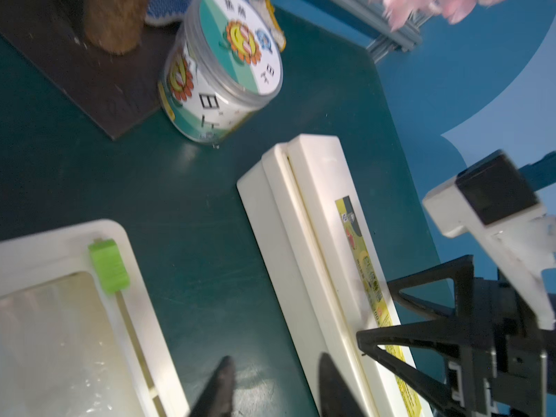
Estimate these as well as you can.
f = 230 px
> Find the distance between the surface at (x=382, y=316) and the camera.
0.211 metres
> How much depth separates the surface at (x=8, y=88) from the surface at (x=515, y=141)?
0.337 metres
> Say whether the surface at (x=227, y=247) is located less than 0.48 metres from the camera that shot this. Answer yes or no.
yes
> How much is the distance from the surface at (x=515, y=141) to the surface at (x=9, y=40)?
0.747 metres
> How far from the surface at (x=479, y=75) is the surface at (x=313, y=340)?
0.626 metres
